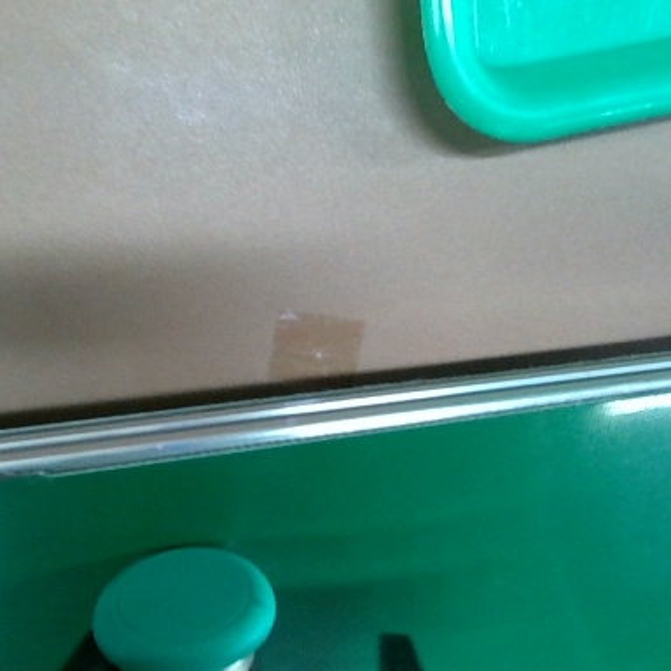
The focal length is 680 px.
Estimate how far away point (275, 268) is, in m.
0.212
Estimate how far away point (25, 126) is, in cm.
18.7
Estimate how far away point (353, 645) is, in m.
0.179
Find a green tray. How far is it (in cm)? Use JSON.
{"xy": [532, 70], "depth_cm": 19.9}
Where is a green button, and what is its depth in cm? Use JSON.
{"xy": [186, 612], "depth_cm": 14.5}
